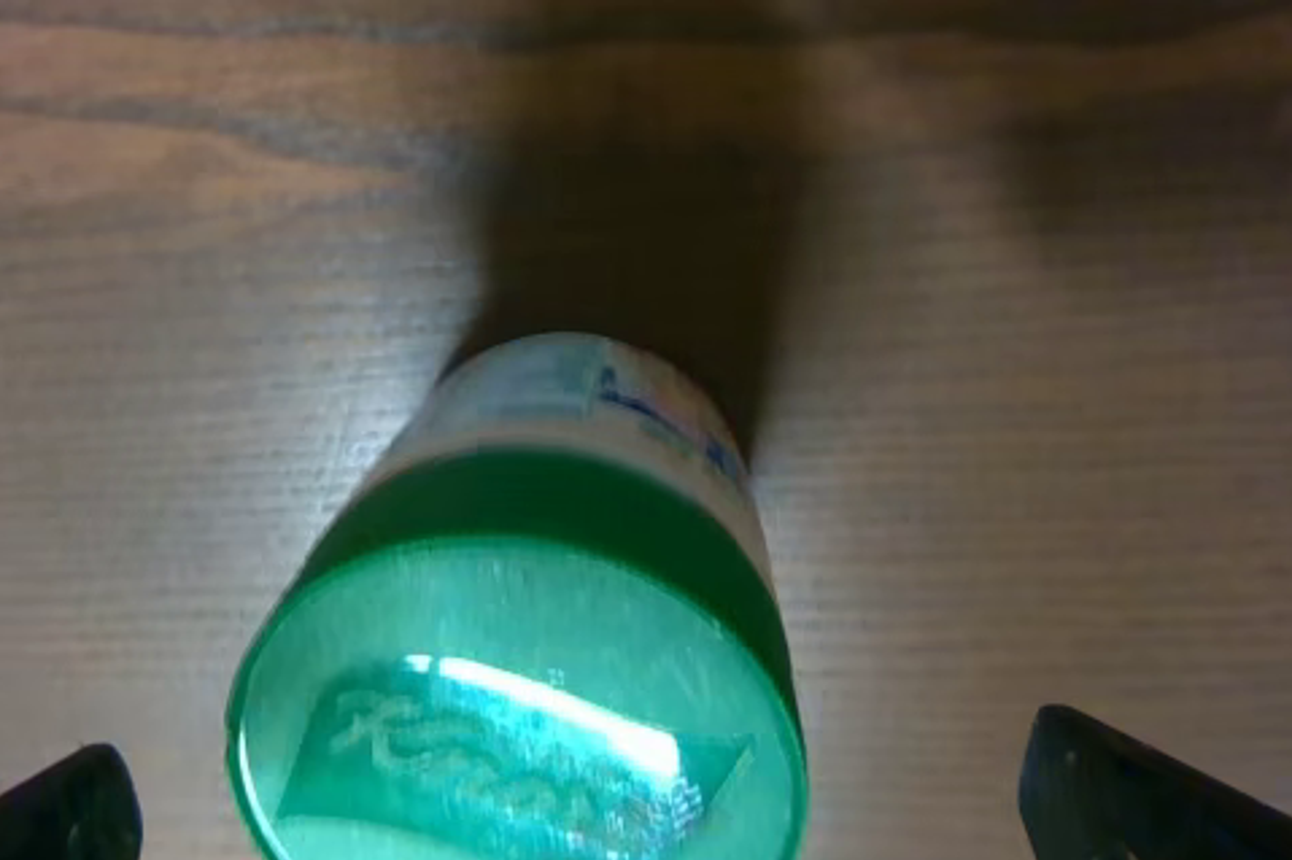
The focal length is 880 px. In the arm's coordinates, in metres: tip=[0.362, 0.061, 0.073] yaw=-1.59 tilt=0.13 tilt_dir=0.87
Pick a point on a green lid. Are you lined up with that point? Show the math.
Green lid: pixel (519, 750)
Where the gripper would land: (556, 790)
Offset right in the picture ≈ -0.004 m
Offset up in the picture ≈ 0.005 m
Picture right, in the arm's axes = (cos(yaw), sin(yaw)) = (cos(-1.59), sin(-1.59)) = (-0.019, -1.000)
Picture up, in the arm's axes = (-sin(yaw), cos(yaw)) = (1.000, -0.019)
Move = offset right * picture right + offset up * picture up = -0.004 * (-0.019, -1.000) + 0.005 * (1.000, -0.019) = (0.005, 0.004) m
Goal = tip + move = (0.362, 0.061) + (0.005, 0.004) = (0.367, 0.065) m
Length of the move = sqrt(0.005^2 + 0.004^2) = 0.006 m
Lined up (within 0.02 m)? 0.006 < 0.02, so yes
